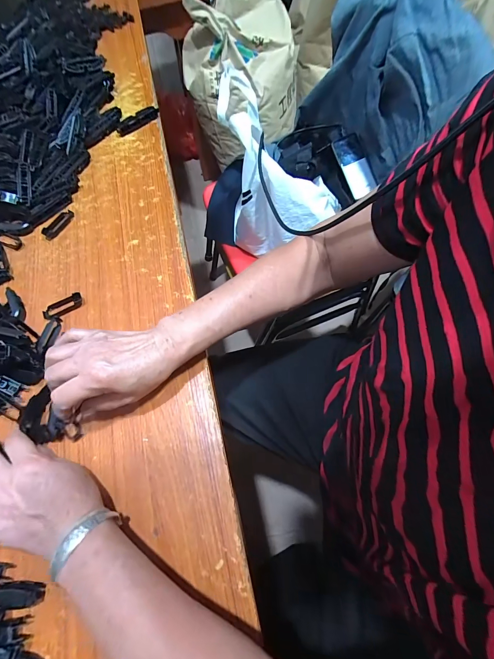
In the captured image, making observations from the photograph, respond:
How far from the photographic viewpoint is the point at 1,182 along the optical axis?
484 millimetres

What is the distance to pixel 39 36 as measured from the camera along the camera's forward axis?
0.592 metres

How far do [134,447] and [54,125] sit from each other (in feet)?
1.818

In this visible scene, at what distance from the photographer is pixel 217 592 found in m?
0.293

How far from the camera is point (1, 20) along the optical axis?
0.618 m

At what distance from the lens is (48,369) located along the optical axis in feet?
0.995

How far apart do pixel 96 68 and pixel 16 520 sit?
2.422ft

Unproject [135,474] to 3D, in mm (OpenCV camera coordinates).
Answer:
(-124, 160, 334)

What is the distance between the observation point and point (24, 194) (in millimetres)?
466

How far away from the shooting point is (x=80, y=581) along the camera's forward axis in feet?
0.774

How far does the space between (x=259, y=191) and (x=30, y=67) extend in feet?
1.562

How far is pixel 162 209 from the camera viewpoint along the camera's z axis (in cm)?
47.1

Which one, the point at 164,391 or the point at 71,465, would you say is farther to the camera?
the point at 164,391

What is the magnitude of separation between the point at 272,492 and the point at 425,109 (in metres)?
0.875

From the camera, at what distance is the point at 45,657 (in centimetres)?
27.4

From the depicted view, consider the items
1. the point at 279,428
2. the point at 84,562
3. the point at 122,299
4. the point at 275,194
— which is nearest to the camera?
the point at 84,562

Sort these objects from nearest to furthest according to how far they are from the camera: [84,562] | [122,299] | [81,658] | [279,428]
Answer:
[84,562] < [81,658] < [122,299] < [279,428]

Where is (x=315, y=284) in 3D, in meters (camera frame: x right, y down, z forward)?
(0.078, -0.053, 0.370)

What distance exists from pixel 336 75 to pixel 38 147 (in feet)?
1.704

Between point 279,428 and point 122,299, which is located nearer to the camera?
point 122,299

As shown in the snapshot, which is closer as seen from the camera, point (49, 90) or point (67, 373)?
point (67, 373)

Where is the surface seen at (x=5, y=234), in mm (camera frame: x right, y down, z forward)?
(-374, -146, 454)

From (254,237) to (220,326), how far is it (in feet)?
1.046
